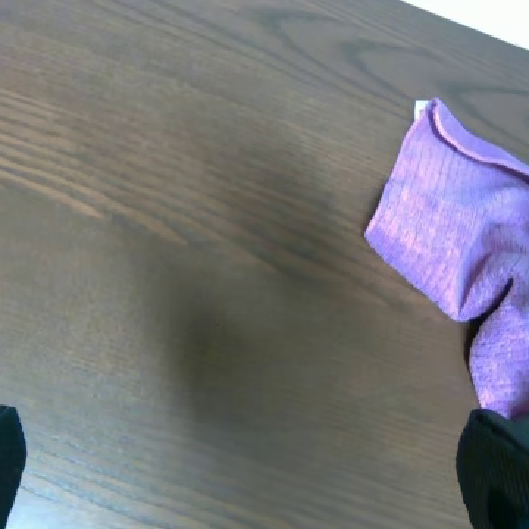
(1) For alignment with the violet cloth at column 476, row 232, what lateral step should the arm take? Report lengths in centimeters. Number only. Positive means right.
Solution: 19.9
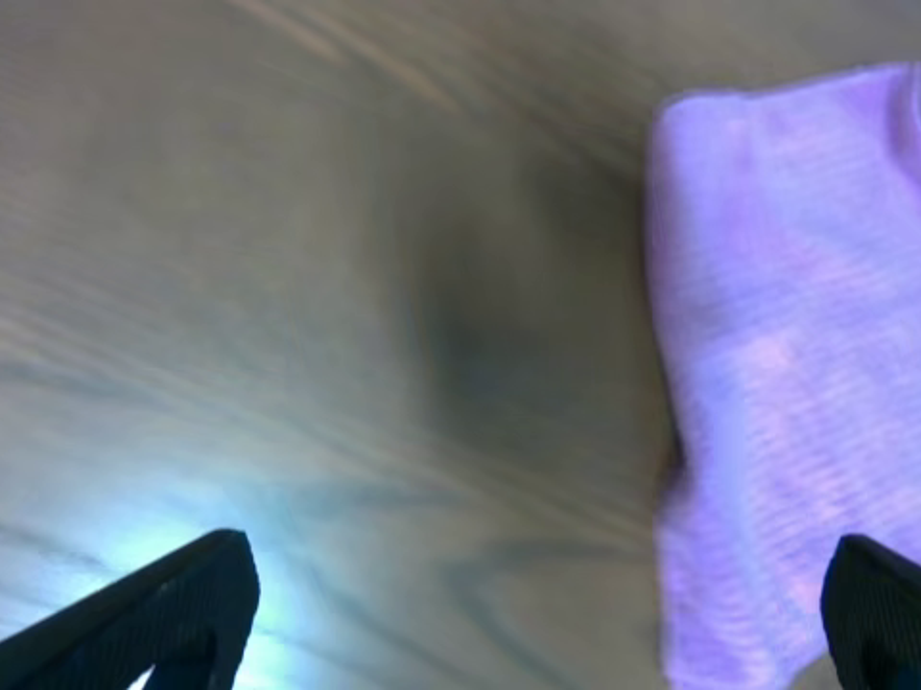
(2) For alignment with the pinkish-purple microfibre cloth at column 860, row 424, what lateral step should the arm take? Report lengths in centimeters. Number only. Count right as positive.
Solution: 18.8
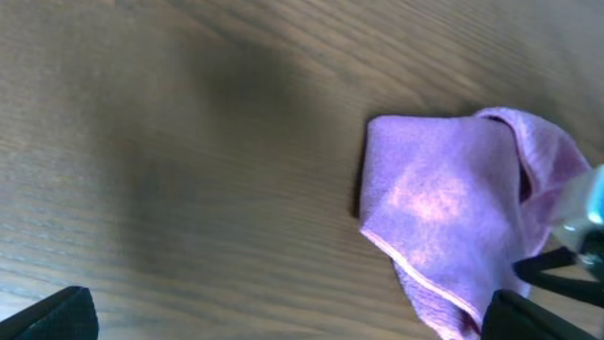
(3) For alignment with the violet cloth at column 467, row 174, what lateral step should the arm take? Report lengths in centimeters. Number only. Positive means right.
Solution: 13.1
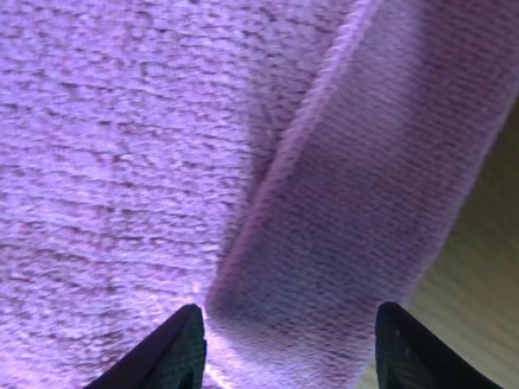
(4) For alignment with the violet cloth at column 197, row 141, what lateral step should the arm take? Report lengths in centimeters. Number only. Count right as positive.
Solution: -2.2
